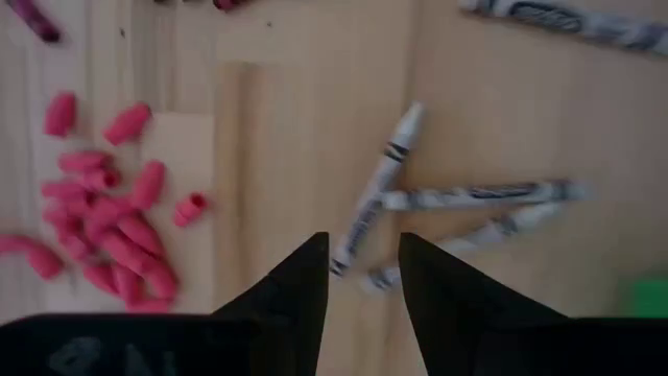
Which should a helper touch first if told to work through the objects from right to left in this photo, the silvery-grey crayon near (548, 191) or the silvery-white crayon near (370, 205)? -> the silvery-grey crayon
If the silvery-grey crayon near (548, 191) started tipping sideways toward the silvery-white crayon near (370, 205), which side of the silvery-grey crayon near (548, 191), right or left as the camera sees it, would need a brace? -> left
